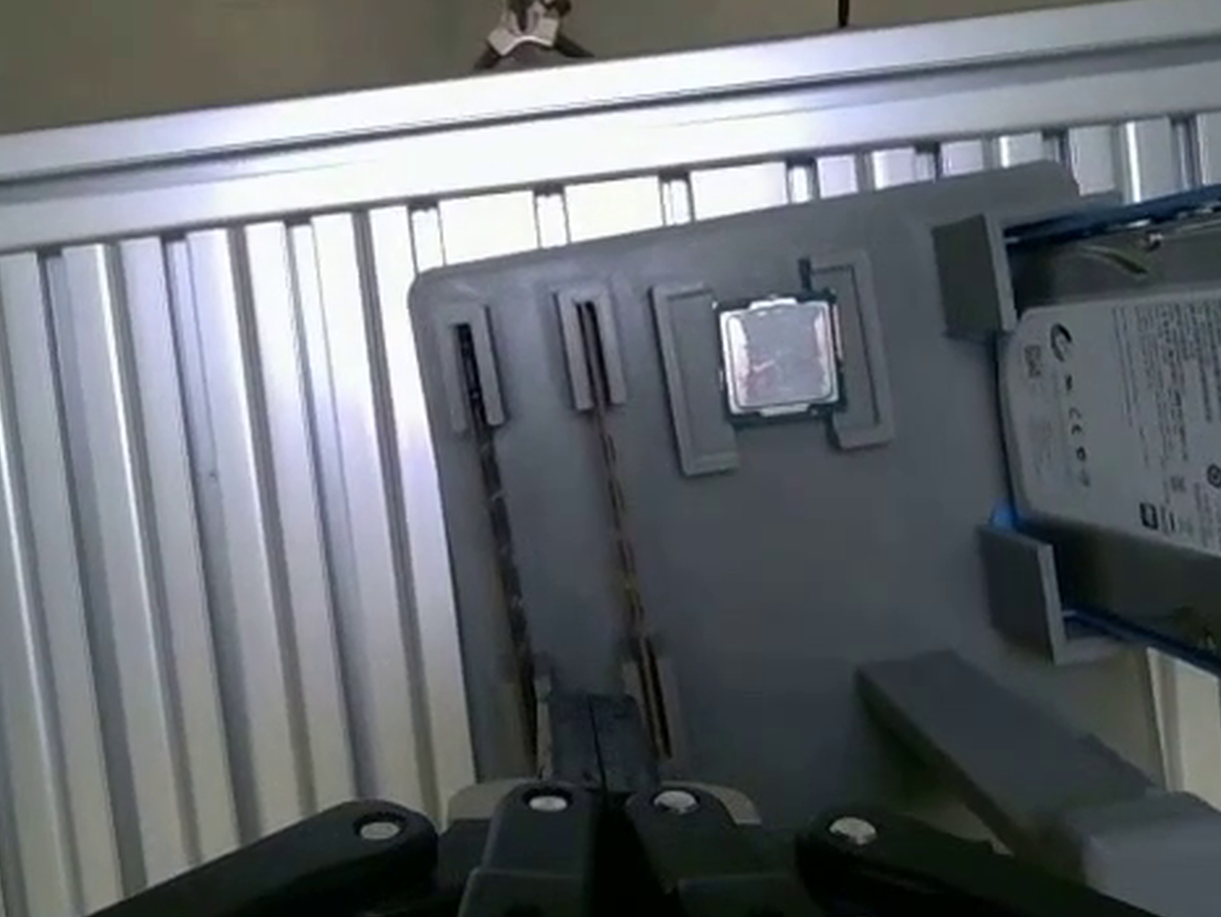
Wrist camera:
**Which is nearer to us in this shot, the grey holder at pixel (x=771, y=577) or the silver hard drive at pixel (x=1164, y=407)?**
The silver hard drive is closer.

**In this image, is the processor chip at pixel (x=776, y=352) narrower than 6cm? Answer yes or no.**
yes

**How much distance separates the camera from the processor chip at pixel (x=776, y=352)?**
30.3cm or so.

